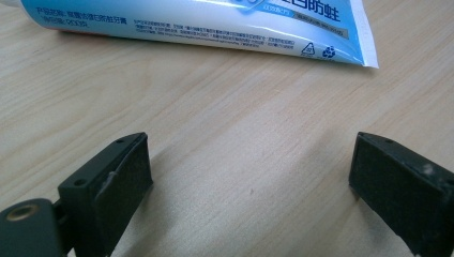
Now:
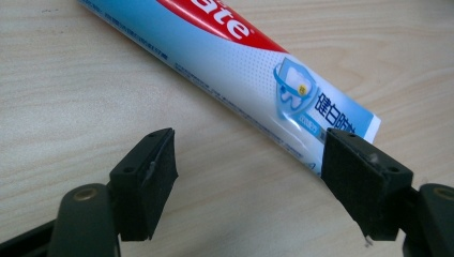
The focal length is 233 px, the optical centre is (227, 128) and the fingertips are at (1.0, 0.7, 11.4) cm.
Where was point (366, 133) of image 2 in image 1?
[352, 7]
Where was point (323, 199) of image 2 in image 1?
[355, 84]
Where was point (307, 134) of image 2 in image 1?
[281, 18]
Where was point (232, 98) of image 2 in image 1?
[194, 23]
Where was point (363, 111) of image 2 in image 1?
out of view
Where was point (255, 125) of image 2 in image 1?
[230, 39]
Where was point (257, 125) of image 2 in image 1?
[231, 37]
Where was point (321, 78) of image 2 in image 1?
out of view
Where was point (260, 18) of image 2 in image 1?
out of view
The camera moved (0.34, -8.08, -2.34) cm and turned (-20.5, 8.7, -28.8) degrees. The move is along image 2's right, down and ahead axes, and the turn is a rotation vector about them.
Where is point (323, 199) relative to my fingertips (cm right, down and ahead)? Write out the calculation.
In image 1: (355, 84)
Lens distortion: small
With the camera's turn undone = (355, 84) rotated by (20.5, -8.7, 28.8) degrees = (347, 62)
Parallax in y = 62 − 199 = -137 px
Pixels from centre = 62 − 128 = -66 px
Depth = (focal length × move down − pixels from centre × move ahead) ÷ parallax = (233 × (-8.08) − (-66) × (-2.34)) ÷ (-137) = (-1882.64 − 154.44) ÷ (-137) = -2037.08 ÷ (-137) = 14.9 cm
Right of the camera = (x − centre x) × depth ÷ focal length = (323 − 227) × 14.9 ÷ 233 = 6.1 cm
Down from the camera = (y − centre y) × depth ÷ focal length = (199 − 128) × 14.9 ÷ 233 = 4.5 cm
Offset = (right, down, depth) − fingertips = (6.1, 4.5, 14.9) − (1.0, 0.7, 11.4) = (5.1, 3.8, 3.5) cm
Would the fingertips close on that exact spot? no
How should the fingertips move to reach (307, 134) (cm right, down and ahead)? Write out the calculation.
In image 1: (281, 18)
Lens distortion: small
With the camera's turn undone = (281, 18) rotated by (20.5, -8.7, 28.8) degrees = (332, -53)
Parallax in y = -53 − 134 = -187 px
Pixels from centre = -53 − 128 = -181 px
Depth = (focal length × move down − pixels from centre × move ahead) ÷ parallax = (233 × (-8.08) − (-181) × (-2.34)) ÷ (-187) = (-1882.64 − 423.54) ÷ (-187) = -2306.18 ÷ (-187) = 12.3 cm
Right of the camera = (x − centre x) × depth ÷ focal length = (307 − 227) × 12.3 ÷ 233 = 4.2 cm
Down from the camera = (y − centre y) × depth ÷ focal length = (134 − 128) × 12.3 ÷ 233 = 0.3 cm
Offset = (right, down, depth) − fingertips = (4.2, 0.3, 12.3) − (1.0, 0.7, 11.4) = (3.2, -0.4, 0.9) cm
Would the fingertips close on that exact spot? maybe
